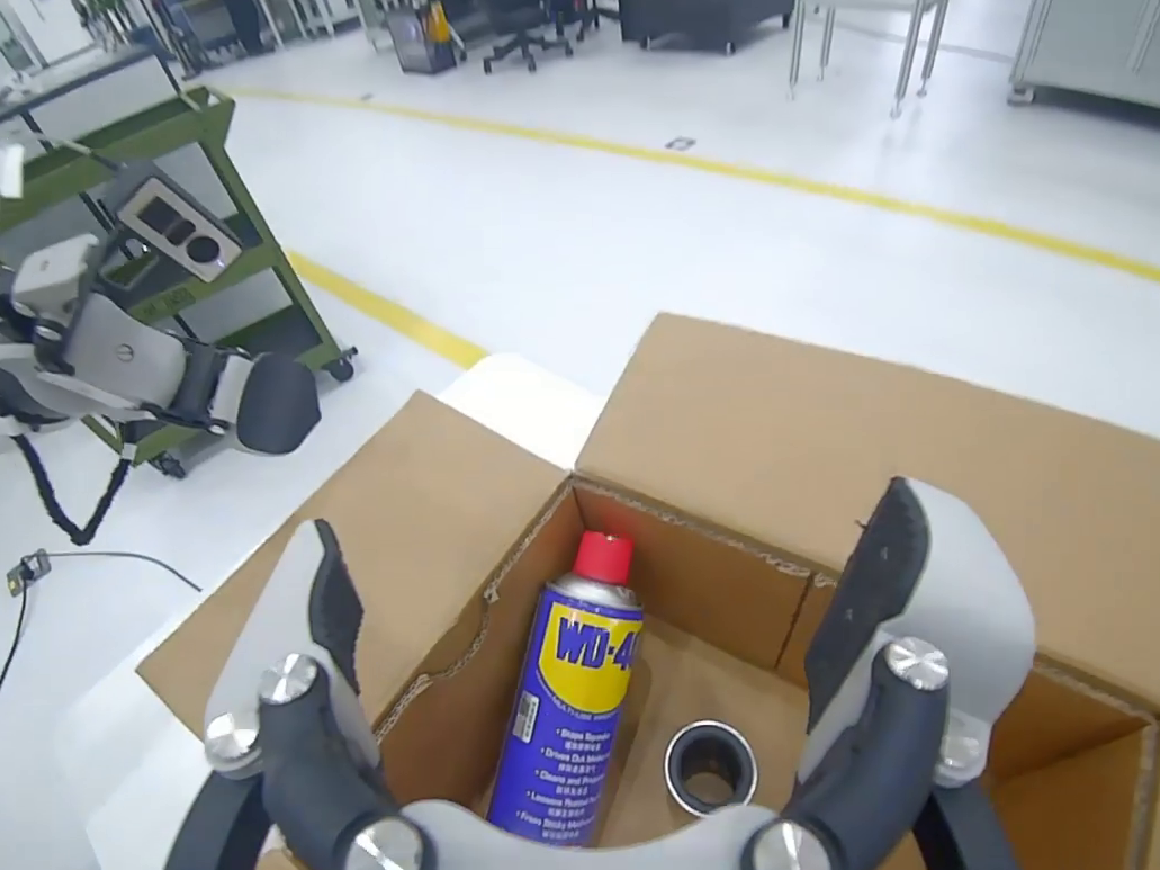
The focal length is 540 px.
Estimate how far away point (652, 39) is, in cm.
321.8
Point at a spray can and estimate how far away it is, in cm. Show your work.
Pixel: (572, 714)
Opposite edges: (520, 675), (624, 699)
Apparent size = √((624 - 520)² + (699 - 675)²) = 107 px
Real size ≈ 6.3 cm
Distance = focal length · real size / apparent size = 540 · 6.3 / 107 = 31.8 cm
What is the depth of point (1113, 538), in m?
0.228
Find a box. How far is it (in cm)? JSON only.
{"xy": [899, 451], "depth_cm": 27.2}
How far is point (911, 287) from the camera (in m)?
1.572
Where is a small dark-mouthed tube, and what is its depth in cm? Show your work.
Pixel: (710, 767)
Opposite edges: (665, 778), (753, 752)
Apparent size = √((753 - 665)² + (778 - 752)²) = 92 px
Real size ≈ 5.3 cm
Distance = focal length · real size / apparent size = 540 · 5.3 / 92 = 31.1 cm
